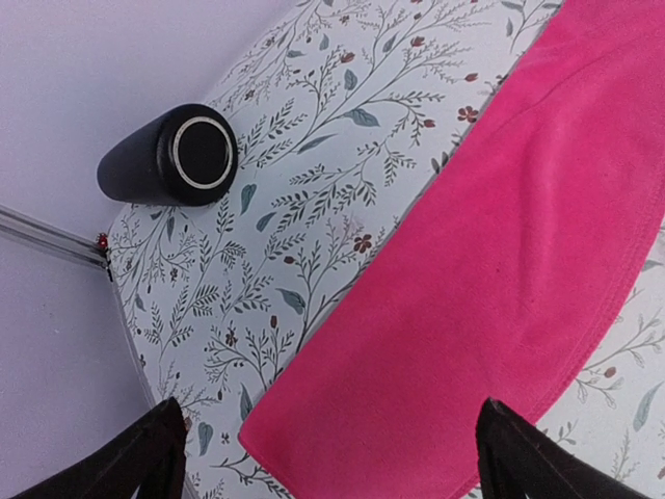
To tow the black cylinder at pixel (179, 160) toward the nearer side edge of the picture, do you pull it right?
no
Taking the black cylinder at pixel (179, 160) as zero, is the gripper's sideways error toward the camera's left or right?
right
